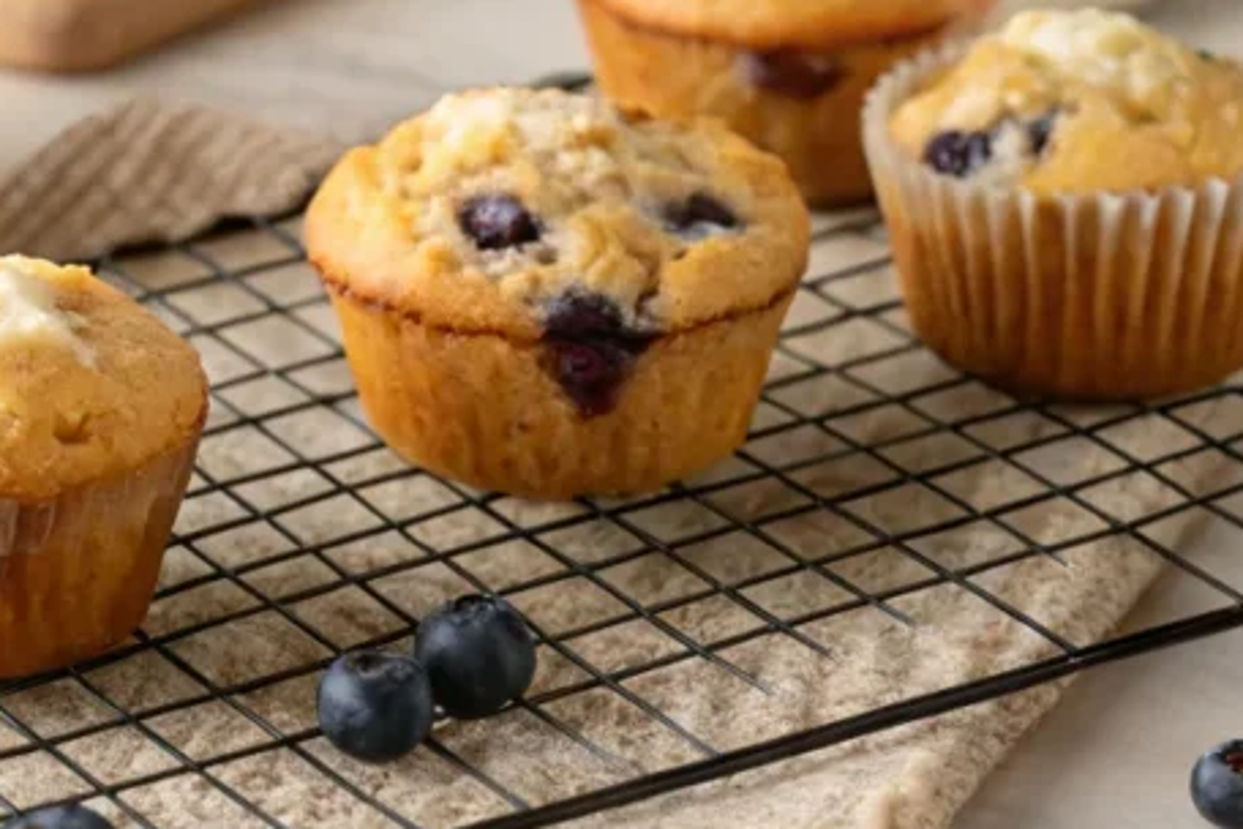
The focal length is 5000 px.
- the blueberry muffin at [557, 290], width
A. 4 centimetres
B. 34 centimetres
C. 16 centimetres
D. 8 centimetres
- D
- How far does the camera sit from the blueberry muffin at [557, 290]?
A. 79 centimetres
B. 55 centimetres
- A
